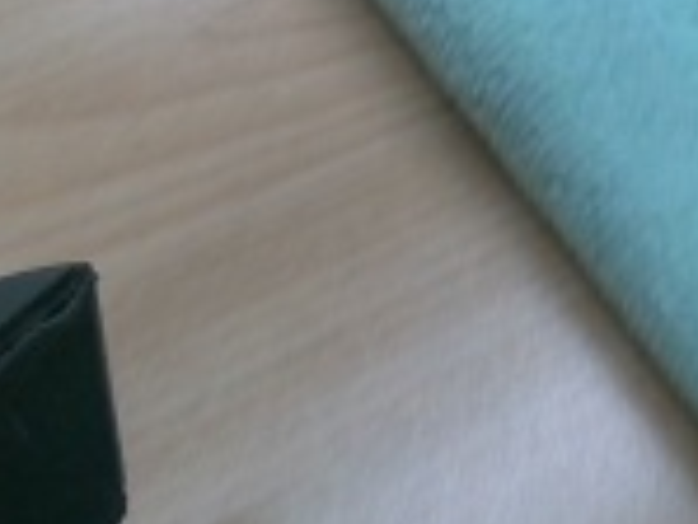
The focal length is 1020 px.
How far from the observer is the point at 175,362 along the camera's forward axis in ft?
0.446

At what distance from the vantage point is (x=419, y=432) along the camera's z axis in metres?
0.127

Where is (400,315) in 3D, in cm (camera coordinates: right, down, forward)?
(0.7, 0.7, 13.6)

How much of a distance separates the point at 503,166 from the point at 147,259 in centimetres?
5.1

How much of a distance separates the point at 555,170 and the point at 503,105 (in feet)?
0.041

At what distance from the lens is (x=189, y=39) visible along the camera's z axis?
0.542 ft

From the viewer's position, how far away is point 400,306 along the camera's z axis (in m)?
0.137

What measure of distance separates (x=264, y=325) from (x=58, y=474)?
0.182 feet

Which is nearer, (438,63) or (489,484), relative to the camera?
(489,484)

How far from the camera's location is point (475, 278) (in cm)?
13.8

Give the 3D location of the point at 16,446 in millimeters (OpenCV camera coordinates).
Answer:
(-24, 14, 79)

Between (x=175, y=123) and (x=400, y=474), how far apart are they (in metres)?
0.064

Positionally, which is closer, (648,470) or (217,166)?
(648,470)

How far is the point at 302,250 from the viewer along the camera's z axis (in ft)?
0.469

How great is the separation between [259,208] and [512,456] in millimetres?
51

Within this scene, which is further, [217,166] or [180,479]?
[217,166]

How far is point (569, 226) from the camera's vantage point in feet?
0.444

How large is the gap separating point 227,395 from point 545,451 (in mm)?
41

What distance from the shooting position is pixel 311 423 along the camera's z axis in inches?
5.09

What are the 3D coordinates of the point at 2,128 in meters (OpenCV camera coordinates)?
(-0.049, -0.019, 0.159)

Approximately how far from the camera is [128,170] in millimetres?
153
